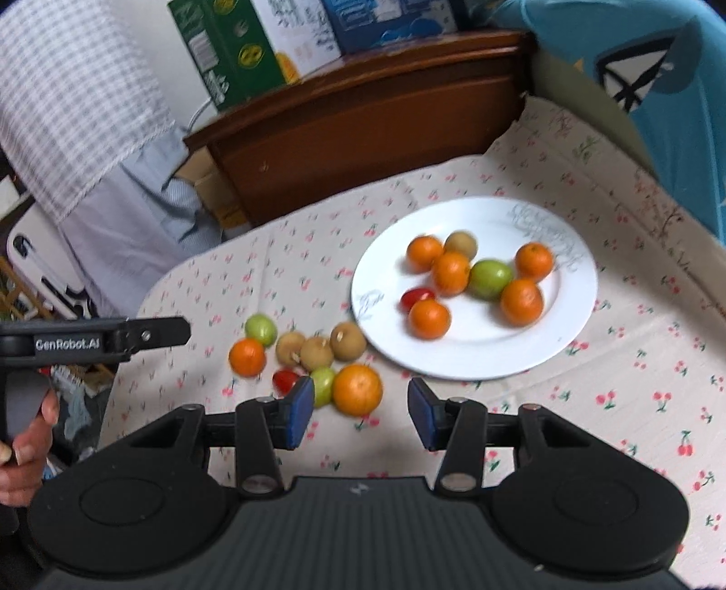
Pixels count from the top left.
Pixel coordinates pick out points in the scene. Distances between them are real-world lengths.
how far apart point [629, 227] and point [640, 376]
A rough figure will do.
5 inches

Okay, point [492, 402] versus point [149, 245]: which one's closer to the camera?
Point [492, 402]

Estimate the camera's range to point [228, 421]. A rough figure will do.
3 inches

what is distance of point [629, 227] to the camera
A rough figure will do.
9 inches

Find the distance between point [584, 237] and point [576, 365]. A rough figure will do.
6 inches

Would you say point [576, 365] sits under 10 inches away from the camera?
Yes

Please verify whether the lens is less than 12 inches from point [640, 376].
Yes

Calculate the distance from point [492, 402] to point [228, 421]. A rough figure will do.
7 inches

